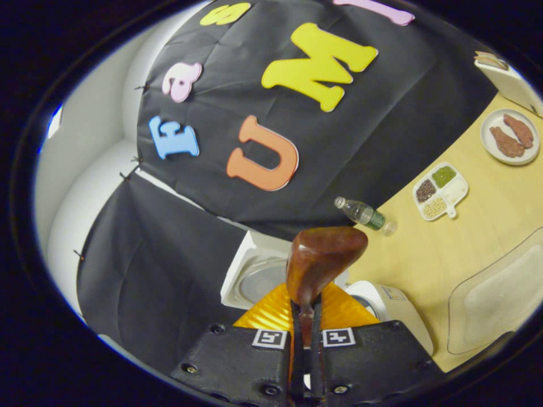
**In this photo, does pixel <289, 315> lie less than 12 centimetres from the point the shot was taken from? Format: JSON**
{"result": true}

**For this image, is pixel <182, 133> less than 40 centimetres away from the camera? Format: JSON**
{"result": false}

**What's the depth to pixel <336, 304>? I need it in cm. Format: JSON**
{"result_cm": 9.2}

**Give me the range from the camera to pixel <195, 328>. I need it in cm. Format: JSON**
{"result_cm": 73.6}

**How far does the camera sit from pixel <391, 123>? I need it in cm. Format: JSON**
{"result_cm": 45.3}

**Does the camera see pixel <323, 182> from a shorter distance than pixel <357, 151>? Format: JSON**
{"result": false}

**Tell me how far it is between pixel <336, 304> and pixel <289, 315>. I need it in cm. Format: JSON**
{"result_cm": 3.1}

